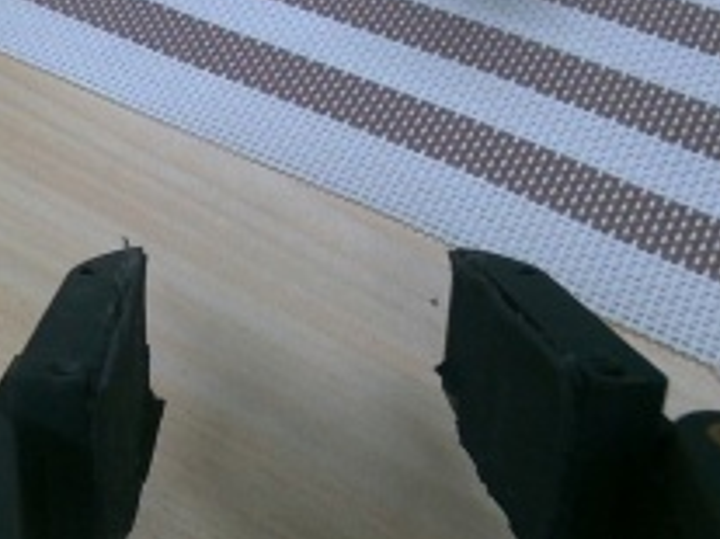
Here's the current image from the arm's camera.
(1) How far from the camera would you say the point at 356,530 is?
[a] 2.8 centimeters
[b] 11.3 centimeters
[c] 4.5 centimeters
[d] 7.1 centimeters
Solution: b
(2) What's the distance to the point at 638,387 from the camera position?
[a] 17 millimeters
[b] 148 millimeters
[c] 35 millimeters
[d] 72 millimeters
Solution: d
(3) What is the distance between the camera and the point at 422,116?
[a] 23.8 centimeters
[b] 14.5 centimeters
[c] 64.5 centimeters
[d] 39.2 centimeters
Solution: b
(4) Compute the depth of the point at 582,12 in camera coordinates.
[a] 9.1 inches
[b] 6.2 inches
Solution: b
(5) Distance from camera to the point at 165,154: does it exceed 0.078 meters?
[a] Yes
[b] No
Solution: a
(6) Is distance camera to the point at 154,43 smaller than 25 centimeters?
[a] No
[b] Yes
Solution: b
